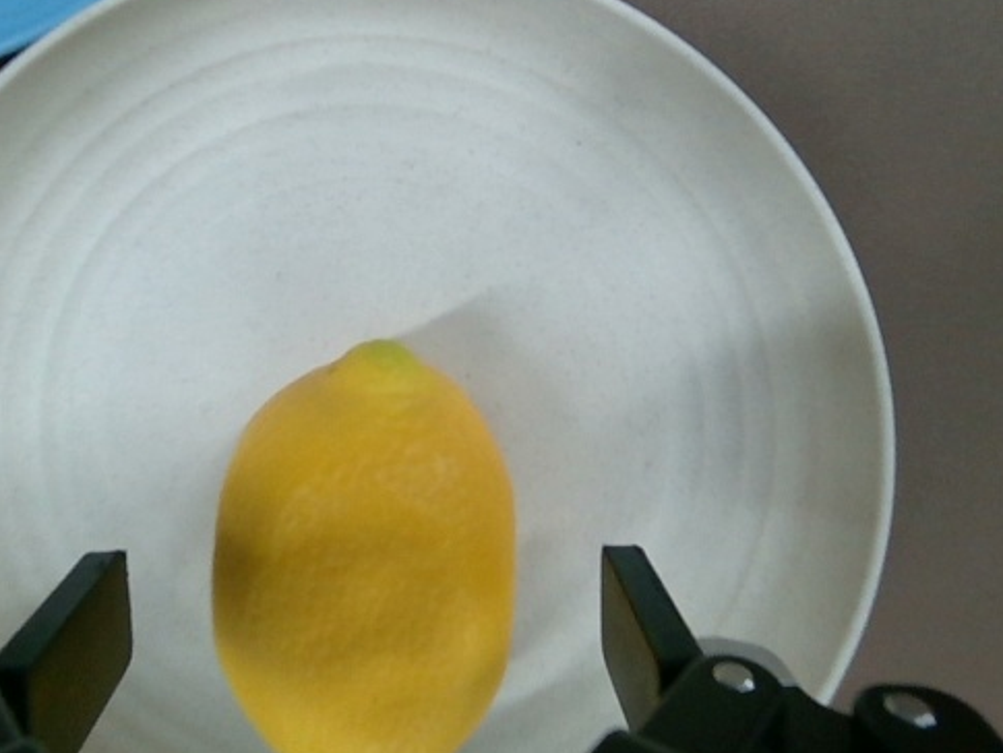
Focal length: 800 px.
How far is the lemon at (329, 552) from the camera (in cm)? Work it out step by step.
Physical size ≈ 6.0 cm
Edge pixels: (216, 552), (513, 552)
Size in the image = 513 - 216 = 297 px
Distance = focal length · physical size / size in the image = 800 · 6.0 / 297 = 16.2 cm
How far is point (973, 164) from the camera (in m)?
0.186
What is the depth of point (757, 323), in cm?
17.6
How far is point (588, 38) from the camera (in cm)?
16.1
